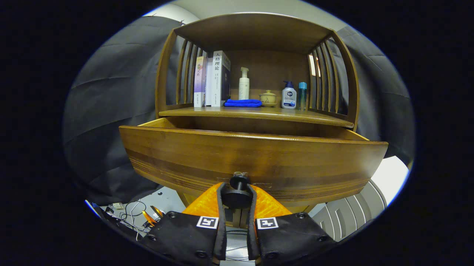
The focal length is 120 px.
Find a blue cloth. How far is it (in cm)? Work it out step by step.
Location: (250, 102)
Edges: (225, 102), (261, 103)
Size in the image = √((261 − 225)² + (103 − 102)²) = 36 px
Real size ≈ 13.3 cm
Depth = focal length × real size ÷ size in the image = 120 × 13.3 ÷ 36 = 44.3 cm
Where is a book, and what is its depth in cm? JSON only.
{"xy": [221, 62], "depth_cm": 36.6}
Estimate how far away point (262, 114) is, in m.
0.245
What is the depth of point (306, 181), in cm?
13.5
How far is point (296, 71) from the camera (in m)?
0.468
